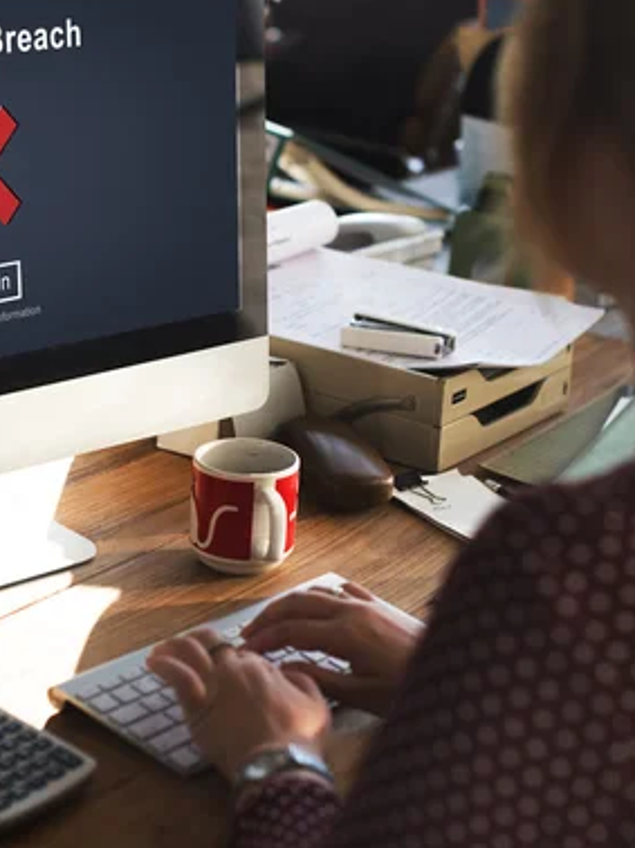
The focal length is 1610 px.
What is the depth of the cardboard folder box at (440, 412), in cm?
156.8
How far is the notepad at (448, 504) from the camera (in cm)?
148.0
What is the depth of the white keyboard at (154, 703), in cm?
113.1
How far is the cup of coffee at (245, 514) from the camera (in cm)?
132.7
